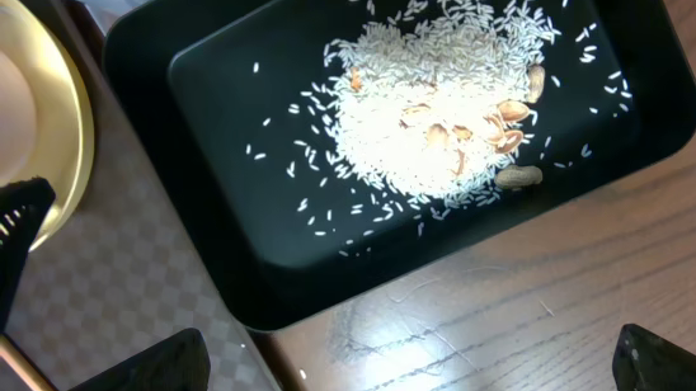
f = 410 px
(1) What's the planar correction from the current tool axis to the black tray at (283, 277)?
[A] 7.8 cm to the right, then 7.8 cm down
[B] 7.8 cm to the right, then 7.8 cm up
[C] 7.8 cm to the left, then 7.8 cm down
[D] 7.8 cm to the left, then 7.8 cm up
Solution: C
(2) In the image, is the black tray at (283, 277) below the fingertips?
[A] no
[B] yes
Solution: A
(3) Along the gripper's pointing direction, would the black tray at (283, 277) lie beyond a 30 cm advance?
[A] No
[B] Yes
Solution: A
